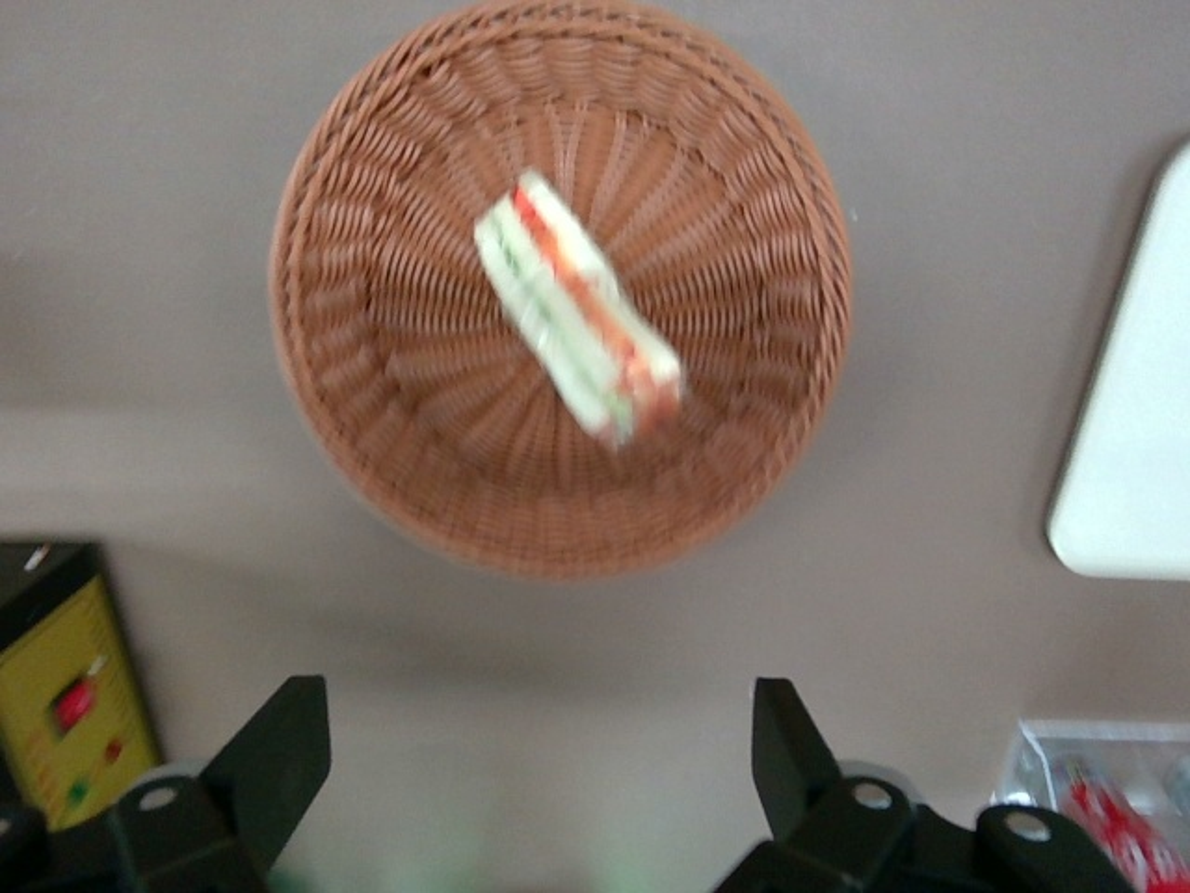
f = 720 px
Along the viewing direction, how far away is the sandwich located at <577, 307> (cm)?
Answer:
Depth: 32.1 centimeters.
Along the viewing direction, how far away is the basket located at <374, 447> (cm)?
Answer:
Depth: 40.6 centimeters.
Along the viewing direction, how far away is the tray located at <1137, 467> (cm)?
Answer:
Depth: 44.4 centimeters.
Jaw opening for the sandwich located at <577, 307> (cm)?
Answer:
Maybe 5.1 centimeters.
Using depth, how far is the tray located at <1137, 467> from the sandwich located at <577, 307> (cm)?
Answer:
About 37.2 centimeters.
